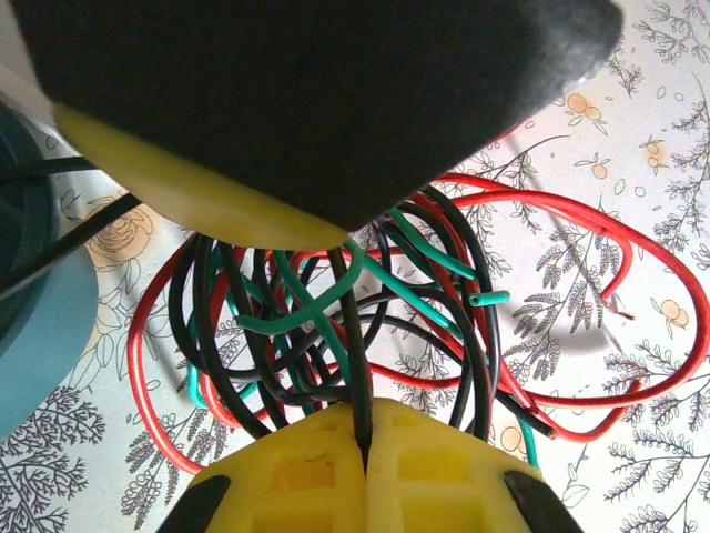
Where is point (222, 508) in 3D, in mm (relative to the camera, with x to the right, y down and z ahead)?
(-18, 32, 58)

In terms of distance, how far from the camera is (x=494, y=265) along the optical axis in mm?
186

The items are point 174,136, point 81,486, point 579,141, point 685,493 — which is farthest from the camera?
point 579,141

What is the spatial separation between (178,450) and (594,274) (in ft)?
0.60

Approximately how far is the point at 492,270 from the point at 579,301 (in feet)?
0.14

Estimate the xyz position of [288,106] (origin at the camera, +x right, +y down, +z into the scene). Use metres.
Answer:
(-0.007, -0.016, 0.042)

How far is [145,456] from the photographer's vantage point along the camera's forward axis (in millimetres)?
139

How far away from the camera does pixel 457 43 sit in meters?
0.04

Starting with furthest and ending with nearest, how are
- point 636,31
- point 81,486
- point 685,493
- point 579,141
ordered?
point 636,31, point 579,141, point 685,493, point 81,486

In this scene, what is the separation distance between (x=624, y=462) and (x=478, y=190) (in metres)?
0.12

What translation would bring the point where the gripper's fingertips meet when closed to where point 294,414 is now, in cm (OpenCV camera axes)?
(-2.4, 1.7, 5.7)

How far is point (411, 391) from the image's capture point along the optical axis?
16.1 centimetres

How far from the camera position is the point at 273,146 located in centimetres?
4.5

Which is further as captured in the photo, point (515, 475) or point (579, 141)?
point (579, 141)

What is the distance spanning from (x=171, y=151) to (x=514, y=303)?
0.533ft

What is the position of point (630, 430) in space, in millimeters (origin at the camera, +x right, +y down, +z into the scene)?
(108, 65, 170)

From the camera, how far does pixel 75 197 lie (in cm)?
16.5

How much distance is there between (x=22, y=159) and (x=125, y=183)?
73mm

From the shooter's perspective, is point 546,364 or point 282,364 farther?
point 546,364

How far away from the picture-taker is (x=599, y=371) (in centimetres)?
17.6

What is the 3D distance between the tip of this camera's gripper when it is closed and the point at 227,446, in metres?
0.07

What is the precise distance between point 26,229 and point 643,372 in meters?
0.22

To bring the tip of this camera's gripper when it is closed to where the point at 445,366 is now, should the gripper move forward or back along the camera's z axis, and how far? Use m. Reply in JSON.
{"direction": "forward", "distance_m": 0.073}

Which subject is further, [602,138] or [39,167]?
[602,138]

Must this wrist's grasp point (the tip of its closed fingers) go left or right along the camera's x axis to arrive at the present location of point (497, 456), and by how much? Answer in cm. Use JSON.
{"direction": "right", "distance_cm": 2.0}

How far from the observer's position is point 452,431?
7.6 cm

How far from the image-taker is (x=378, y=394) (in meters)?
0.16
